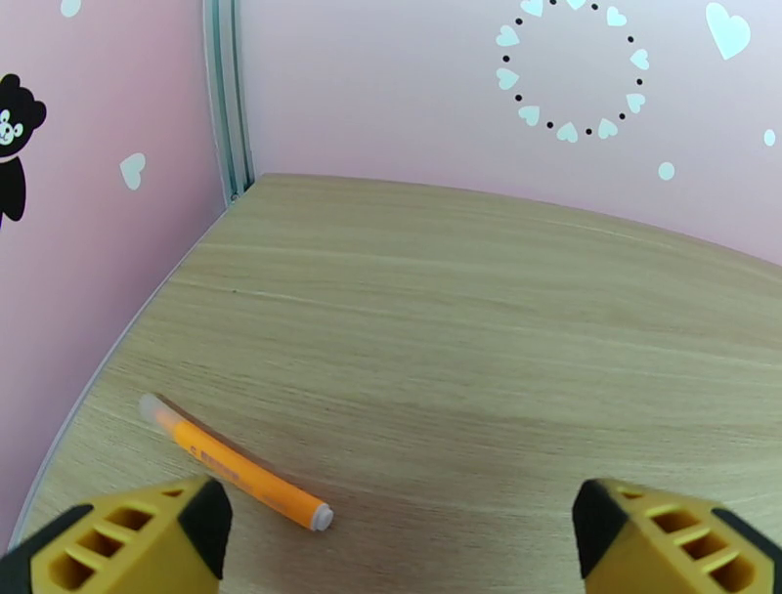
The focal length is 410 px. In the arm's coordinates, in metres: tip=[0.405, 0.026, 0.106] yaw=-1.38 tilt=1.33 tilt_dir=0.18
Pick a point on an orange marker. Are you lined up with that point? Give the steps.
Orange marker: pixel (234, 474)
Spot straight below the gripper: (393, 577)
Gap right in the picture ≈ -0.080 m
Gap up in the picture ≈ 0.046 m
Picture right, in the arm's axes = (cos(yaw), sin(yaw)) = (cos(-1.38), sin(-1.38)) = (0.190, -0.982)
Picture up, in the arm's axes = (-sin(yaw), cos(yaw)) = (0.982, 0.190)
Move = gap right · picture right + gap up · picture up = -0.080 · (0.190, -0.982) + 0.046 · (0.982, 0.190) = (0.030, 0.087) m
Goal = tip + move = (0.405, 0.026) + (0.030, 0.087) = (0.435, 0.113) m
Length of the move = √(0.030² + 0.087²) = 0.092 m
Lined up (within 0.02 m)? 0.092 ≥ 0.02, so no
